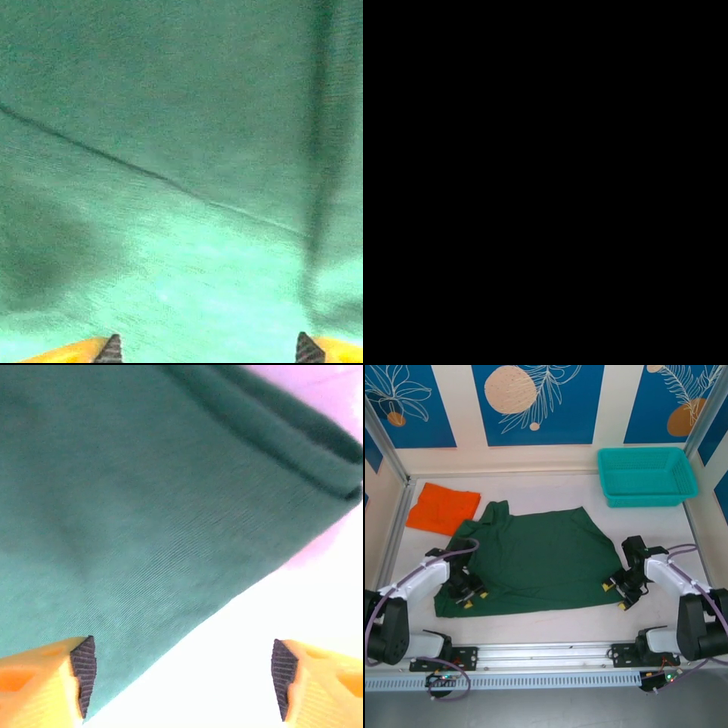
Q1. Judge whether the spot at (310, 35) lies more than 5 cm away from the camera.
A1. yep

Q2. i need the depth for the spot at (26, 161)
A2. approximately 8.8 cm

Q3. What depth does the camera see the spot at (83, 311) at?
A3. approximately 11.3 cm

